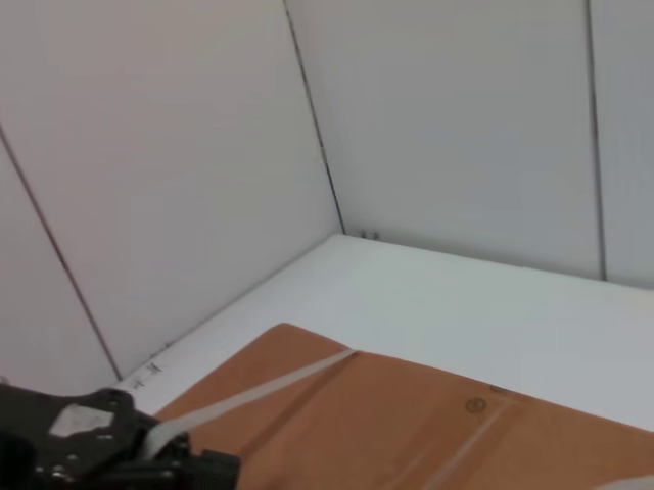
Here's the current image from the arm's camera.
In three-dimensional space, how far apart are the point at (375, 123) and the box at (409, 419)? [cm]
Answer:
40.8 cm
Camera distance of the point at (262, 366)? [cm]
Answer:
61.1 cm
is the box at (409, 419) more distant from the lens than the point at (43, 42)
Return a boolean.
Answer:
False
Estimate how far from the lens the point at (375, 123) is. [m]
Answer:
0.776 m
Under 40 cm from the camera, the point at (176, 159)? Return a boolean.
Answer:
False
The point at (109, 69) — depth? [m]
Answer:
0.634 m
